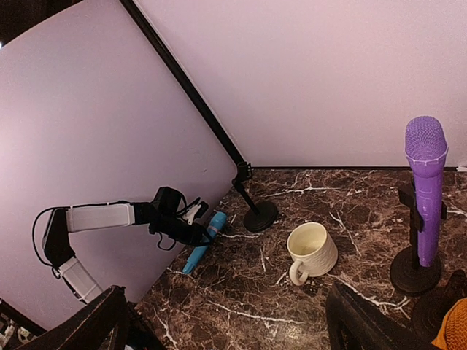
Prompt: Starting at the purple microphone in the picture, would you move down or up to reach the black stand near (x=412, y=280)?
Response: Down.

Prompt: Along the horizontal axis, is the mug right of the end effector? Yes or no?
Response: Yes.

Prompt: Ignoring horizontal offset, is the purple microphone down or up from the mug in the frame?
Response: Up.

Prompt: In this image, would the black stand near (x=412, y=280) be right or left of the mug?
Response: Right.

